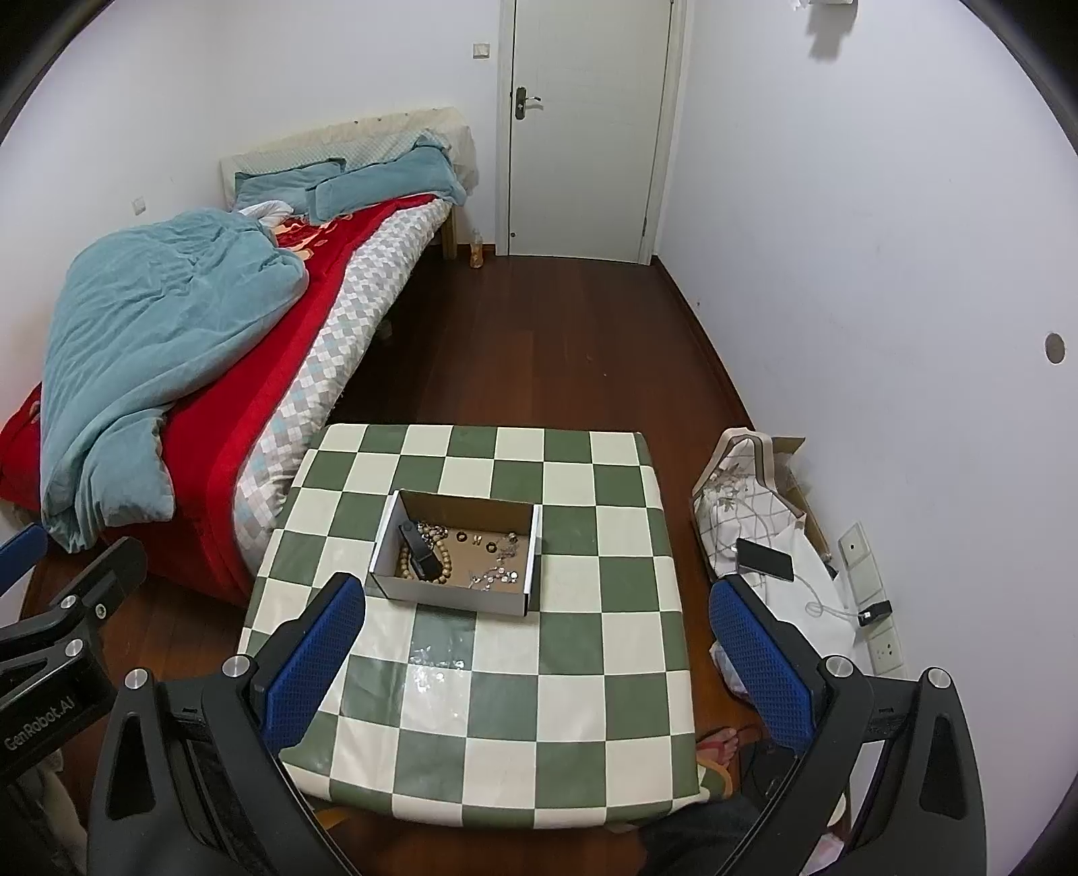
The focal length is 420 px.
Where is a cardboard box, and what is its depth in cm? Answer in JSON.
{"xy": [492, 518], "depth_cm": 51.7}
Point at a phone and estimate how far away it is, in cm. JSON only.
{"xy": [754, 558], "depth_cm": 77.2}
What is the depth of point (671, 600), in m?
0.481
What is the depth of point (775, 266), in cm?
102.1
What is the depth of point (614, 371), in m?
1.505
